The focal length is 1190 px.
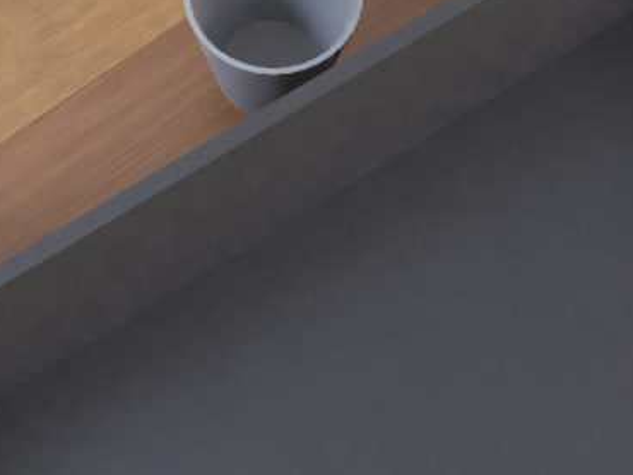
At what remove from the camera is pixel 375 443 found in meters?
0.611

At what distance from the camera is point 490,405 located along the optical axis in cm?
61.9

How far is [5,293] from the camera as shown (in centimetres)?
46.5

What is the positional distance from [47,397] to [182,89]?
18.4 centimetres

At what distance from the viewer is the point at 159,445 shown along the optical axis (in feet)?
1.986

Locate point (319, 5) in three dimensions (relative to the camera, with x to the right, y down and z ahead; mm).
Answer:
(1, -125, 635)

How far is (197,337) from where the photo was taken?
2.036ft

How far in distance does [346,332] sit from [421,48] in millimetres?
179

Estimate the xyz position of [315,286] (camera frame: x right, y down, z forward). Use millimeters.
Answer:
(-1, 26, 631)

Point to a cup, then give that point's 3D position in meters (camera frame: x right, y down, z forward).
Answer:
(271, 4), at (-0.025, -0.130, 0.654)

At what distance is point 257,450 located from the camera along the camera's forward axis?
60.7cm

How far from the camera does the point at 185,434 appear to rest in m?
0.607

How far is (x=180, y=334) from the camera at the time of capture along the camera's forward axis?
0.621m
